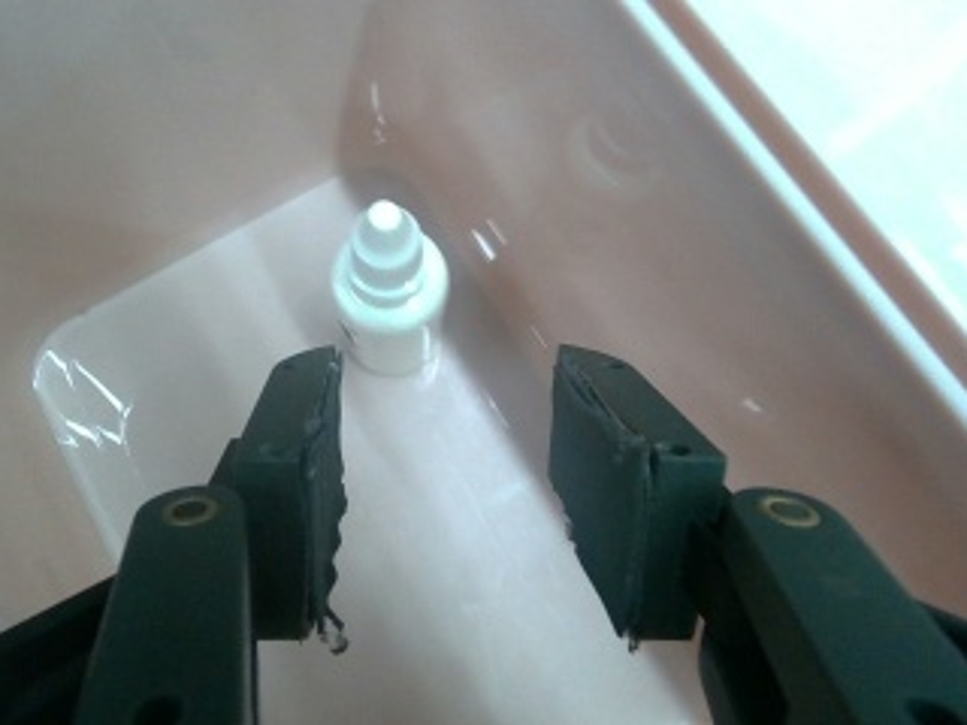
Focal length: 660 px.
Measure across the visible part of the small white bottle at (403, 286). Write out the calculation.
True size ≈ 2.9 cm
Endpoints: (333, 286), (448, 286)
Size in the image = 448 - 333 = 115 px
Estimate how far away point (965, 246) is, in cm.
22.5
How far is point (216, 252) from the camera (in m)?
0.220
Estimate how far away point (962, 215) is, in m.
0.228
